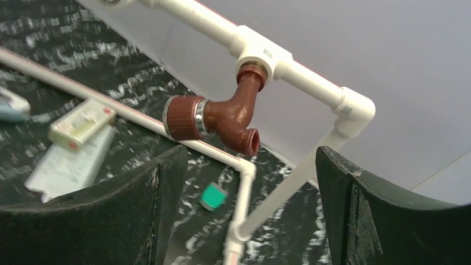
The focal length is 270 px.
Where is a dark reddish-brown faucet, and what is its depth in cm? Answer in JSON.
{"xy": [197, 117], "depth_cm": 20.6}
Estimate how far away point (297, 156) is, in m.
0.803
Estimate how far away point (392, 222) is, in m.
0.062
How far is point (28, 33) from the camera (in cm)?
62.8
